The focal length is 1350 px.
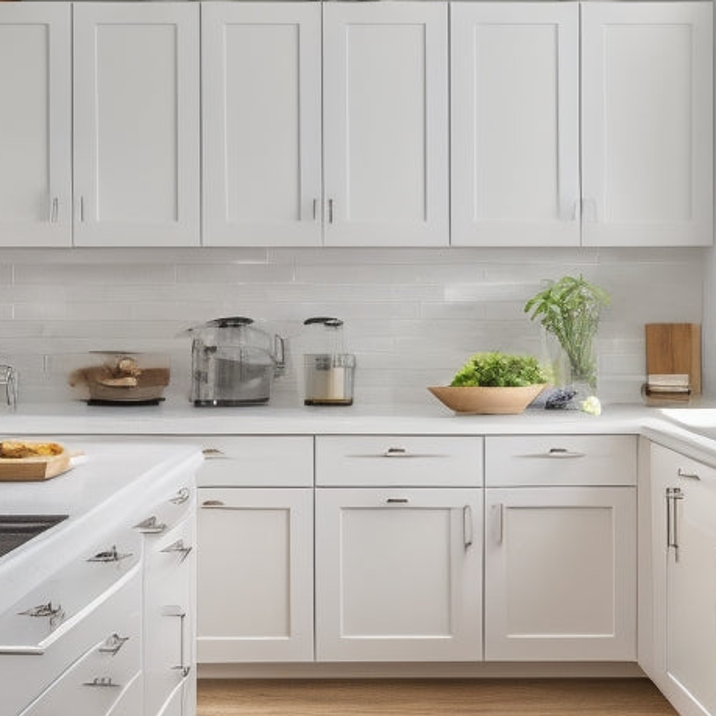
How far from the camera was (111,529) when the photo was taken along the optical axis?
218cm

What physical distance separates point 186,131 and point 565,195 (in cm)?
132

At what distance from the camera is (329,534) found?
433 cm

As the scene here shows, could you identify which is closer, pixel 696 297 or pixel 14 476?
pixel 14 476

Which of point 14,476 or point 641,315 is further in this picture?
point 641,315

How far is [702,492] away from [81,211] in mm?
2339

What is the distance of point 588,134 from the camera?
15.4 ft

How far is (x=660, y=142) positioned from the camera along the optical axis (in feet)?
15.6

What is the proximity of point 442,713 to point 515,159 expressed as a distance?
6.20ft

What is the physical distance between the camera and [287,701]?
425cm

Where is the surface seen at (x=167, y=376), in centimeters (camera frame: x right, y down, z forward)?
(-68, 7, 483)

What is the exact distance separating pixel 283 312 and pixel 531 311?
0.92 m

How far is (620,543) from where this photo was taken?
14.2 ft

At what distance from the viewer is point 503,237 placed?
4704 millimetres

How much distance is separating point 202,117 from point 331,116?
1.45 feet

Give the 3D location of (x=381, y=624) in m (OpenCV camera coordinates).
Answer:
(0.08, 0.87, 4.35)

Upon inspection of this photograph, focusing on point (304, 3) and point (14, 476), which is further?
point (304, 3)

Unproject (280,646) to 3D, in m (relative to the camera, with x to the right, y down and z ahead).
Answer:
(-0.25, 0.94, 4.34)

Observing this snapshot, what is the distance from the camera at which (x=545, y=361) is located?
4.88 metres

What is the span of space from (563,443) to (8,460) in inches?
88.8

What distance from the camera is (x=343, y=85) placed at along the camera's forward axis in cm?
466
